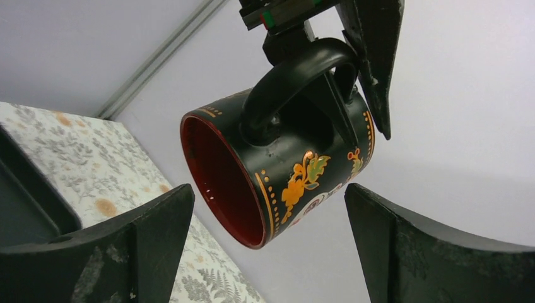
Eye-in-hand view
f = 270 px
The lateral offset of the mug from the gripper fingertips is 5 mm to the right.
In this image, the black tray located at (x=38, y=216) sits on the gripper's left.
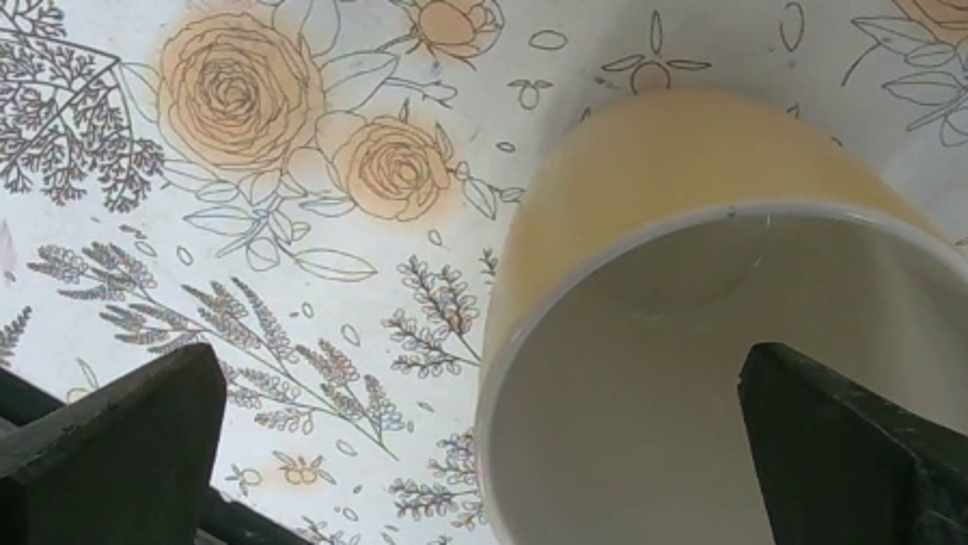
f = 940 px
The lateral offset of the cream mug located at (x=790, y=274) from the gripper fingertips is 70 mm to the right.
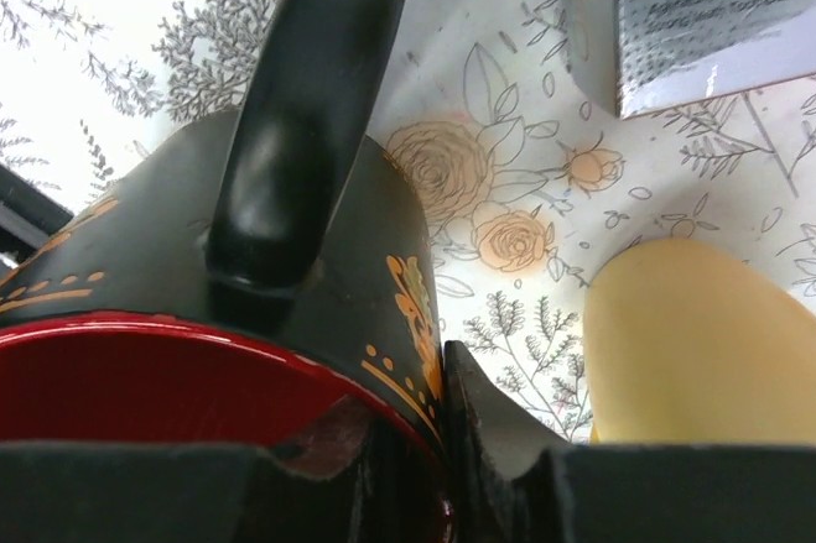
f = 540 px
The lateral offset of the mug located at (x=222, y=304) from the gripper fingertips is 30 mm to the left.
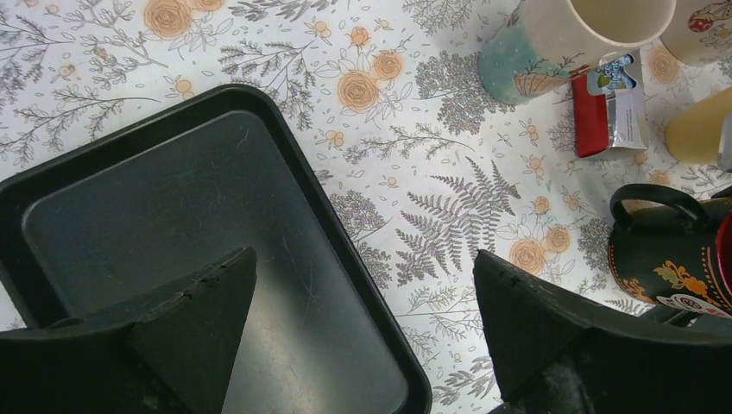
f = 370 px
The lateral offset of the handle located at (x=666, y=196) from the gripper fingertips is 247 mm to the right.
